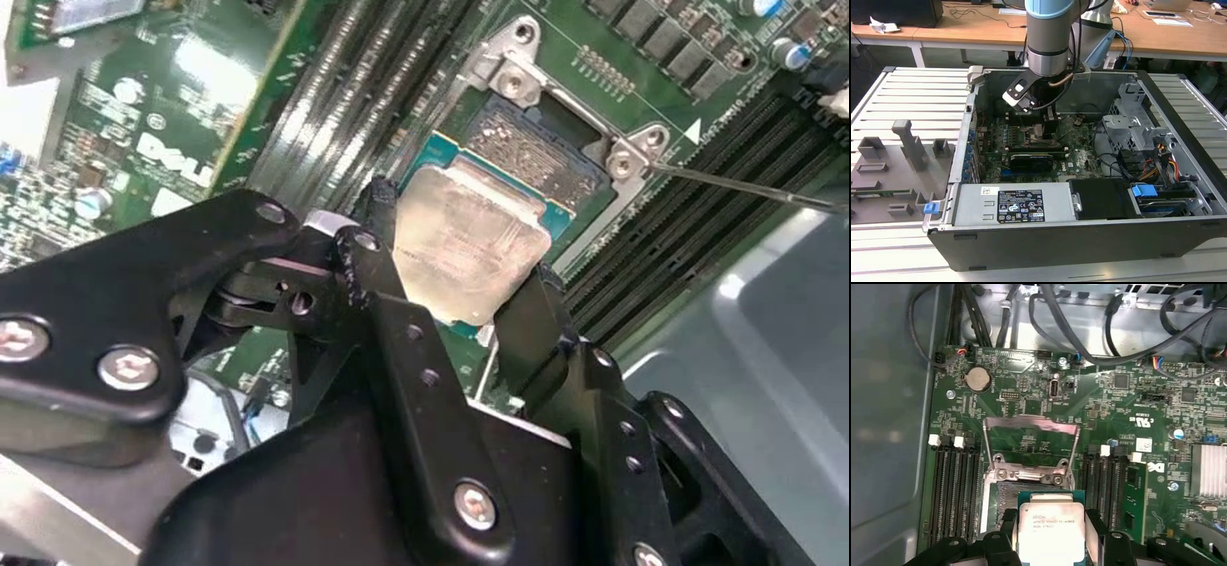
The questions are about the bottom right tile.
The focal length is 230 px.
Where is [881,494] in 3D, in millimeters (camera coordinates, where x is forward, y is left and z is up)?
(150, 102, -43)

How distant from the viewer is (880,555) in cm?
15.5

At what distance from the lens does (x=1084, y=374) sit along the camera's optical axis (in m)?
0.201

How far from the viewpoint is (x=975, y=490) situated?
7.70 inches

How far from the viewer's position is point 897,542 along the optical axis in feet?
0.564

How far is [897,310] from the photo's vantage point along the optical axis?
0.150m

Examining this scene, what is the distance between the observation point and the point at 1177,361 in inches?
7.92

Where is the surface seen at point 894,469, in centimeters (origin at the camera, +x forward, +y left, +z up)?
(16.2, 10.0, -3.0)

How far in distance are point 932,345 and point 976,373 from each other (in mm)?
46

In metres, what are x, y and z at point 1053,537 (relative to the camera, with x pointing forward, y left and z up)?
(0.151, -0.010, -0.071)

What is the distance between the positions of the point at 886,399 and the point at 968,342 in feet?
0.250

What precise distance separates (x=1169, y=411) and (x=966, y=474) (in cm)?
18.1

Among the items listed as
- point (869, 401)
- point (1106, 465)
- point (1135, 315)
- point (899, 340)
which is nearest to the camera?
point (869, 401)

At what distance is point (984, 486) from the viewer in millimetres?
195

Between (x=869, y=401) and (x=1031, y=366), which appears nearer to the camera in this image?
(x=869, y=401)

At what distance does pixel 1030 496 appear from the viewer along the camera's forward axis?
0.156m

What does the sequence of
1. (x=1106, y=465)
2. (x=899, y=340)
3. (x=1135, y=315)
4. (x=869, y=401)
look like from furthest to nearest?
(x=1135, y=315) → (x=1106, y=465) → (x=899, y=340) → (x=869, y=401)

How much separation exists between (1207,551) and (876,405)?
0.738 feet

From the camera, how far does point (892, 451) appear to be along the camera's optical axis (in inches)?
6.18

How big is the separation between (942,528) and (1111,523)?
0.465 feet

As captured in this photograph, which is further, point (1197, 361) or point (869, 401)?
point (1197, 361)

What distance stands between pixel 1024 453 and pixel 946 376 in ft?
0.315

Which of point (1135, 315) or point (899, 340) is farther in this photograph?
point (1135, 315)
